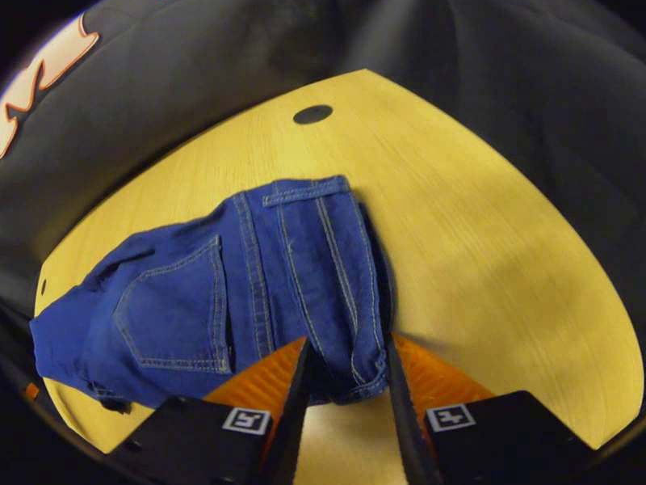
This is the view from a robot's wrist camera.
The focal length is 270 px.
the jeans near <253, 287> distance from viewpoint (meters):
0.168
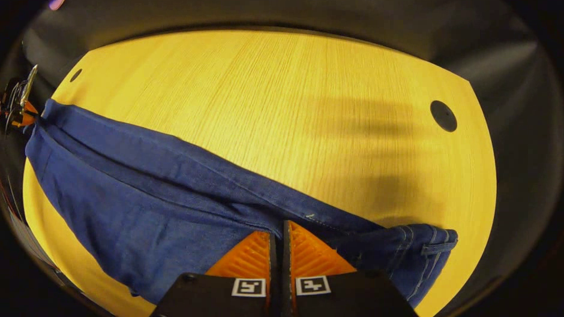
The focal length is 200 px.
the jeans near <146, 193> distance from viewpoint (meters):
0.153
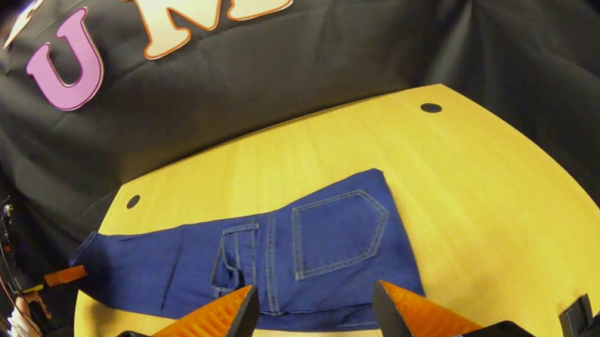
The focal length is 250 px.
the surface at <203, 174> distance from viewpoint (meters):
0.592
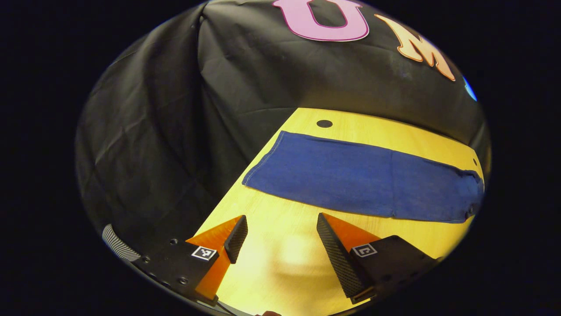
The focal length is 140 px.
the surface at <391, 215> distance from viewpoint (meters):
0.165
